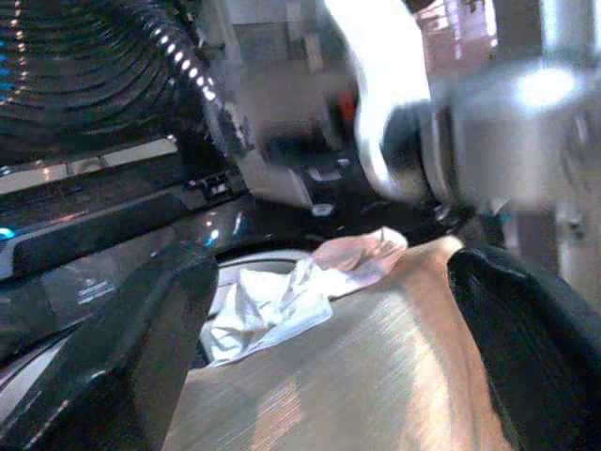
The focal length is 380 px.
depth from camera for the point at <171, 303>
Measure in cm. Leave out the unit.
7.2
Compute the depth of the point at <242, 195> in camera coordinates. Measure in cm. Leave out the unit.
61.6
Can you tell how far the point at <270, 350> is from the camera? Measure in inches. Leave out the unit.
9.1
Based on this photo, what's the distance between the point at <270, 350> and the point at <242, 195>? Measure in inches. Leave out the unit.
16.2
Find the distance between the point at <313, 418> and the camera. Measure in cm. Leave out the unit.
19.7
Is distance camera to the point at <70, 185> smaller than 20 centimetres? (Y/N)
N
